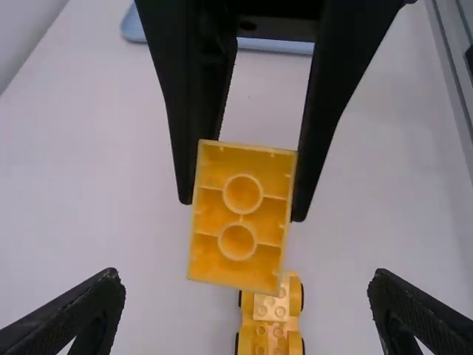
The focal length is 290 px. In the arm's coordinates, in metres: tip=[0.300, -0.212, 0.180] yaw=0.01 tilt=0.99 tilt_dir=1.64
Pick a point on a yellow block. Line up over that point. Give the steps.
Yellow block: pixel (242, 214)
Spot straight below the gripper: (244, 285)
Error right in the image ~ 0.000 m
Error up in the image ~ 0.019 m
Image right, in the arm's axes = (cos(yaw), sin(yaw)) = (cos(0.01), sin(0.01)) = (1.000, 0.010)
Image up, in the arm's axes = (-sin(yaw), cos(yaw)) = (-0.010, 1.000)
Move = error right * image right + error up * image up = 0.000 * (1.000, 0.010) + 0.019 * (-0.010, 1.000) = (0.000, 0.019) m
Goal = tip + move = (0.300, -0.212) + (0.000, 0.019) = (0.300, -0.193) m
Length of the move = sqrt(0.000**2 + 0.019**2) = 0.019 m
Already lined up (within 0.02 m)? 0.019 < 0.02, so yes
